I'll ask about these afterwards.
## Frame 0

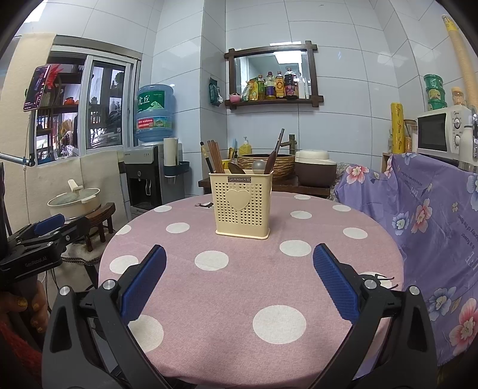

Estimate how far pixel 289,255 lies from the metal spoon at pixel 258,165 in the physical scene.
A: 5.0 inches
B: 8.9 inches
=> B
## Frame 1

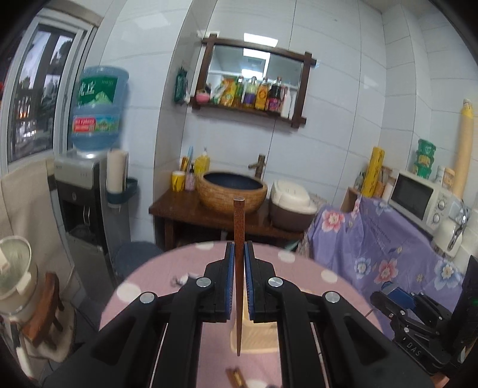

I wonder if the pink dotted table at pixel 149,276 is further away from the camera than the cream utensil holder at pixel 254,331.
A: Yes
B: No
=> A
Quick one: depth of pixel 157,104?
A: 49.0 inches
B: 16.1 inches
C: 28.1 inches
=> C
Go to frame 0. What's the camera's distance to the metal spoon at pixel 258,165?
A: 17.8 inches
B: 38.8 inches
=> A
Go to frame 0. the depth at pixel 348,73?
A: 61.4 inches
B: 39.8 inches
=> B
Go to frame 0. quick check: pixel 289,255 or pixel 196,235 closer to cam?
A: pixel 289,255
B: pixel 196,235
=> A
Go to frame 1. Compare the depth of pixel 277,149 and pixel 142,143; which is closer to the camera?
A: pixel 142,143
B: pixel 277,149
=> A
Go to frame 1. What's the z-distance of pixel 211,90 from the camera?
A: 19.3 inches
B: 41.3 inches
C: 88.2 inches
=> B
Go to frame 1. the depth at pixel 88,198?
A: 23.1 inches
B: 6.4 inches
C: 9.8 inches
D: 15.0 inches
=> A
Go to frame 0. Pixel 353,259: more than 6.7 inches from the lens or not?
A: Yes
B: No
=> A
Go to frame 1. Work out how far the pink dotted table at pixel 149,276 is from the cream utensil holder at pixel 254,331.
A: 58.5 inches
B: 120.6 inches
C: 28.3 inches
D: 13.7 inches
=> D
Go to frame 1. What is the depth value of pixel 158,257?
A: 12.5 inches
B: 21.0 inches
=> B
